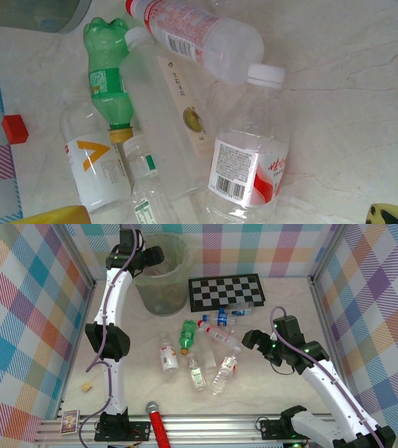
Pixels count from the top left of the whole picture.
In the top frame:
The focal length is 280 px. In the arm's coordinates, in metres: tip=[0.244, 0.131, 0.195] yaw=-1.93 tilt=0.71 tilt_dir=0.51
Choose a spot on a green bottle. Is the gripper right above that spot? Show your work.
Green bottle: at (106, 78)
Going straight down, the gripper lands at: (339, 149)
Offset right in the picture ≈ -0.258 m
Offset up in the picture ≈ 0.075 m
Picture right, in the arm's axes = (cos(yaw), sin(yaw)) = (cos(-1.93), sin(-1.93)) = (-0.352, -0.936)
Picture up, in the arm's axes = (-sin(yaw), cos(yaw)) = (0.936, -0.352)
Move = offset right × picture right + offset up × picture up = -0.258 × (-0.352, -0.936) + 0.075 × (0.936, -0.352) = (0.161, 0.215) m
Target = tip + move = (0.244, 0.131) + (0.161, 0.215) = (0.405, 0.346) m
Distance to move = √(0.161² + 0.215²) = 0.269 m
Lined up (within 0.02 m)? 0.269 ≥ 0.02, so no
